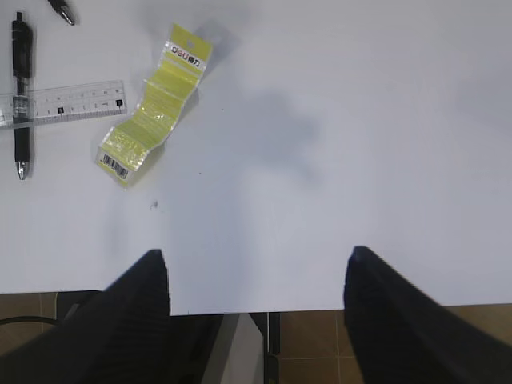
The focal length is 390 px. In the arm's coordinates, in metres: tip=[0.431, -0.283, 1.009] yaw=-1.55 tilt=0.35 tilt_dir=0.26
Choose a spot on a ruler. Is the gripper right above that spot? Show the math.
Ruler: at (74, 103)
Where the gripper would land: (270, 182)
Offset right in the image ~ -0.174 m
Offset up in the image ~ 0.070 m
Image right, in the arm's axes = (cos(yaw), sin(yaw)) = (cos(-1.55), sin(-1.55)) = (0.021, -1.000)
Image up, in the arm's axes = (-sin(yaw), cos(yaw)) = (1.000, 0.021)
Move = offset right * image right + offset up * image up = -0.174 * (0.021, -1.000) + 0.070 * (1.000, 0.021) = (0.066, 0.175) m
Goal = tip + move = (0.431, -0.283) + (0.066, 0.175) = (0.497, -0.108) m
Length of the move = sqrt(0.066**2 + 0.175**2) = 0.187 m
Lined up (within 0.02 m)? 0.187 >= 0.02, so no
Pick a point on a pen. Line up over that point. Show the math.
Pen: at (22, 32)
Where the gripper would land: (270, 182)
Offset right in the image ~ -0.216 m
Offset up in the image ~ 0.132 m
Image right, in the arm's axes = (cos(yaw), sin(yaw)) = (cos(-1.55), sin(-1.55)) = (0.021, -1.000)
Image up, in the arm's axes = (-sin(yaw), cos(yaw)) = (1.000, 0.021)
Move = offset right * image right + offset up * image up = -0.216 * (0.021, -1.000) + 0.132 * (1.000, 0.021) = (0.127, 0.219) m
Goal = tip + move = (0.431, -0.283) + (0.127, 0.219) = (0.558, -0.064) m
Length of the move = sqrt(0.127**2 + 0.219**2) = 0.253 m
Lined up before the move (within 0.02 m)? 0.253 >= 0.02, so no
